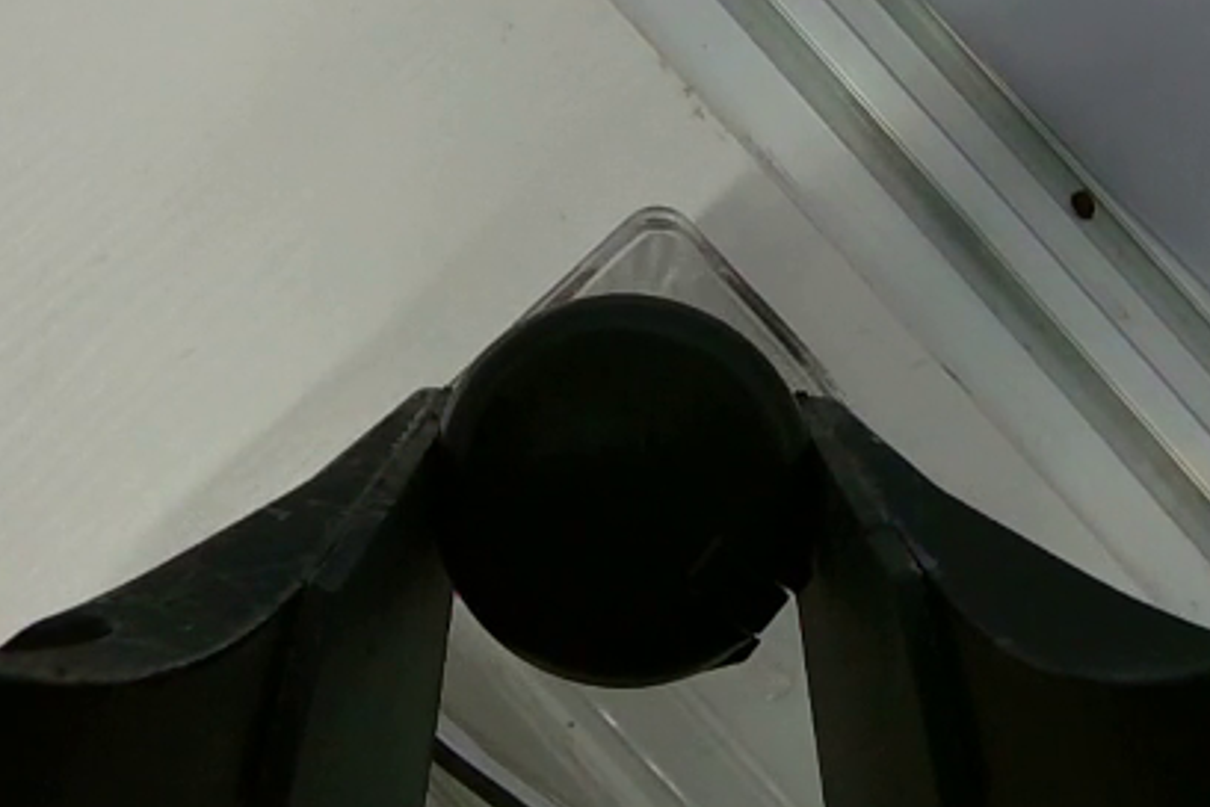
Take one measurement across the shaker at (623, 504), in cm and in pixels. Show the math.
Real size ≈ 4.2 cm
Opposite edges: (616, 687), (633, 297)
Apparent size = √((633 - 616)² + (687 - 297)²) = 390 px
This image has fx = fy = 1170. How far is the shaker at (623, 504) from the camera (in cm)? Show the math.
Distance = focal length × real size / apparent size = 1170 × 4.2 / 390 = 12.6 cm
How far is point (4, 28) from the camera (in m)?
0.249
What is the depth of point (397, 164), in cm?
24.7
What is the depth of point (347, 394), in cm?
24.0
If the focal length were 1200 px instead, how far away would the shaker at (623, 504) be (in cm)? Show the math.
Distance = focal length × real size / apparent size = 1200 × 4.2 / 390 = 12.9 cm
